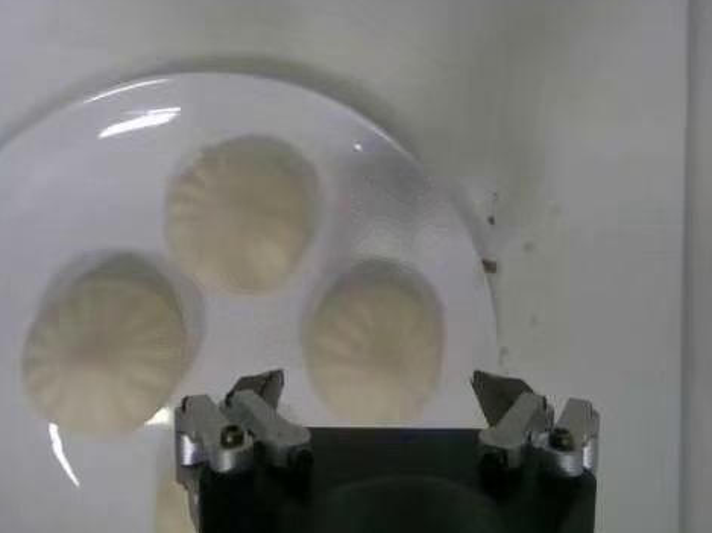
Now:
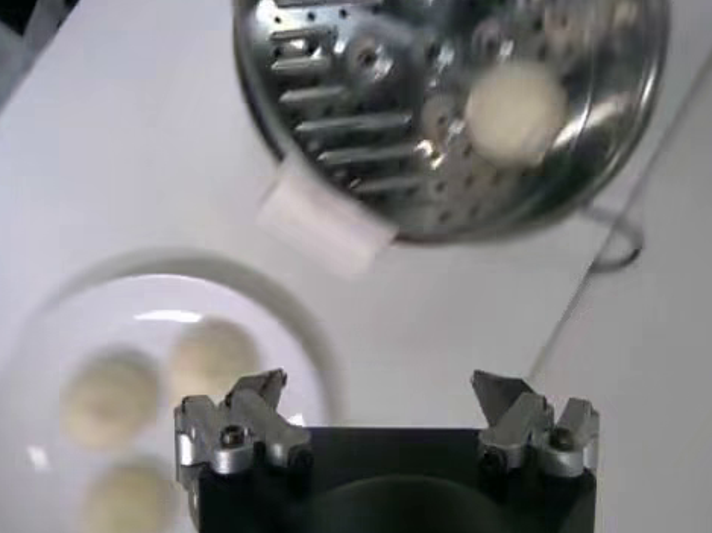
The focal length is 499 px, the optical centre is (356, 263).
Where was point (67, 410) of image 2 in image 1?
out of view
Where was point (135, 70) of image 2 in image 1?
out of view
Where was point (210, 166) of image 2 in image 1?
out of view
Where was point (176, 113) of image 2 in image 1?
out of view
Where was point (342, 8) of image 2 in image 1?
out of view
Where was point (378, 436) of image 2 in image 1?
on the gripper
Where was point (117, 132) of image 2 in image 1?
out of view
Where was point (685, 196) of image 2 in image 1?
out of view
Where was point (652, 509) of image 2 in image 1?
out of view
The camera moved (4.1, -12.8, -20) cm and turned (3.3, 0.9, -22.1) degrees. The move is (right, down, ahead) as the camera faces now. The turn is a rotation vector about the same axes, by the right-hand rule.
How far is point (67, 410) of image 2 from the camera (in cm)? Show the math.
Same point in image 1: out of view, so can't triangulate
Estimated depth: about 45.3 cm
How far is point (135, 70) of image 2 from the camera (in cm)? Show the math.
Same point in image 1: out of view, so can't triangulate
Estimated depth: about 47.0 cm
